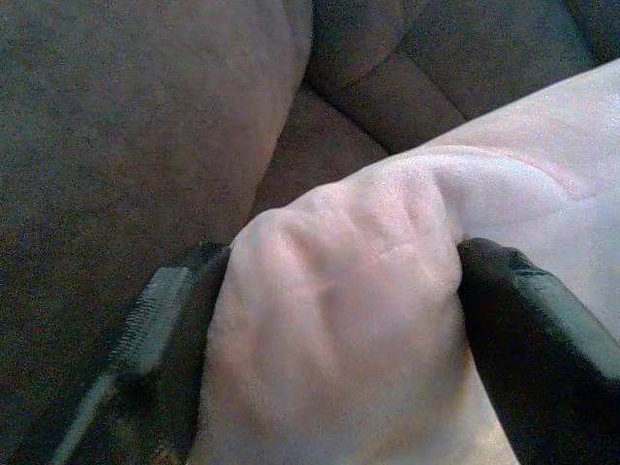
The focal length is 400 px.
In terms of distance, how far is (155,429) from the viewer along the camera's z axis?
60 millimetres

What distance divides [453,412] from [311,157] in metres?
0.432

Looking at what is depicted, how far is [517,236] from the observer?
106 mm

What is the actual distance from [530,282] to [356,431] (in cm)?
4.3

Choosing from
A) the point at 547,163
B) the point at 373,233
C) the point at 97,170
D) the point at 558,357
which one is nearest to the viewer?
the point at 558,357

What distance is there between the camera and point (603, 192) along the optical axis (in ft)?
0.377

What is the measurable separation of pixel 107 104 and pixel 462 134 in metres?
0.154

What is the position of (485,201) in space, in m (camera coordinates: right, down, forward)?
(0.044, -0.009, 0.101)

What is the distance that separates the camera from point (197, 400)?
7.3cm

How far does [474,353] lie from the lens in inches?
3.39

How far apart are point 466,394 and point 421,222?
39 mm

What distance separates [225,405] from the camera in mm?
74

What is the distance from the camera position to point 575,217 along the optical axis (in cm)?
11.1

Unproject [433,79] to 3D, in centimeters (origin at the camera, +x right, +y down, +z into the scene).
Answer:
(17.6, -23.1, 57.7)

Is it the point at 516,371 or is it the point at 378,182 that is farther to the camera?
the point at 378,182

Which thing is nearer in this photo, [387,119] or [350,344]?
[350,344]

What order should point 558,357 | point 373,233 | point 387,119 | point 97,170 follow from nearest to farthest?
1. point 558,357
2. point 373,233
3. point 97,170
4. point 387,119

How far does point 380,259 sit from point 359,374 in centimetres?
2.3

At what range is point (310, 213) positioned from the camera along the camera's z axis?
9.0 cm

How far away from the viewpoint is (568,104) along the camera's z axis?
137 mm

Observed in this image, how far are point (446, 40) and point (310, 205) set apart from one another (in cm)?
55.1

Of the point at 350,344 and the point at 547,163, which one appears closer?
the point at 350,344

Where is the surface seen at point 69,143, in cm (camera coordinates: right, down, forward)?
(-10.2, -3.8, 16.0)
